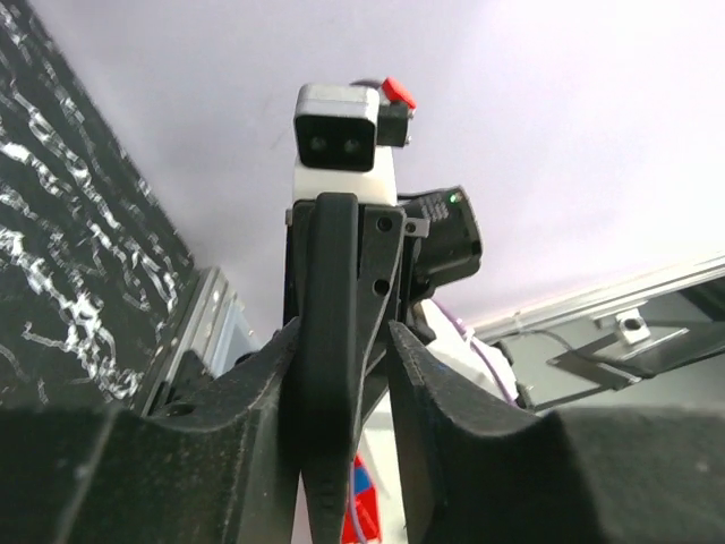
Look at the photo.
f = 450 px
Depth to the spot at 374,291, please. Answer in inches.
8.5 in

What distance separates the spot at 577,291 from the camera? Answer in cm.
79.0 cm

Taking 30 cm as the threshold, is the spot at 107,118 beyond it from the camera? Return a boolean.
true

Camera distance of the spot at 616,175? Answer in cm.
66.0 cm

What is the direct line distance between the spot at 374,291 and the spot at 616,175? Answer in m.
0.609 m

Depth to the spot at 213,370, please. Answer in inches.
23.9 in

